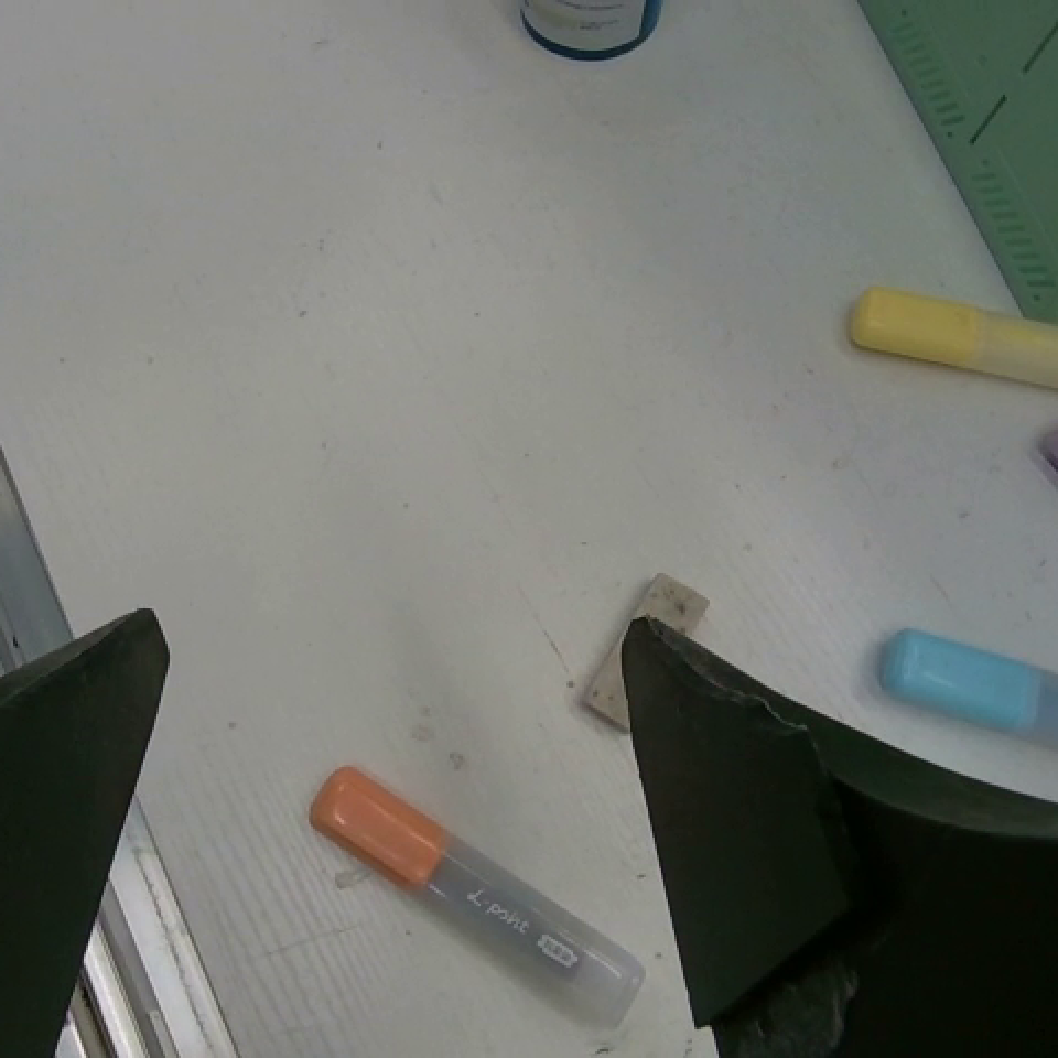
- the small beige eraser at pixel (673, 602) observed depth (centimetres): 30.2
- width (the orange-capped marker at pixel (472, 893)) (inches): 0.8
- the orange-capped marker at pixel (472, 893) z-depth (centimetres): 27.4
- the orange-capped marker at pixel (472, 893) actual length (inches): 4.6
